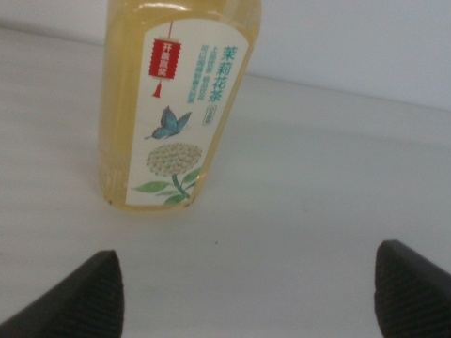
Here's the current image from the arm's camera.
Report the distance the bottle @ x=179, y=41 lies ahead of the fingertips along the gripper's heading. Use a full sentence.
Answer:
In the pointing direction, the distance still to close between the jaws and the bottle @ x=179, y=41 is 8.4 cm.
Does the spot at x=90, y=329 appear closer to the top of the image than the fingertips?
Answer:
No.
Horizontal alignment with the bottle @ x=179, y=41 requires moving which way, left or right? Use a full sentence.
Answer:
The side of the gripper that the bottle @ x=179, y=41 is on is the left.
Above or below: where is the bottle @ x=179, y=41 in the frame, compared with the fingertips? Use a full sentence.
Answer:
The bottle @ x=179, y=41 appears above the fingertips in the frame.
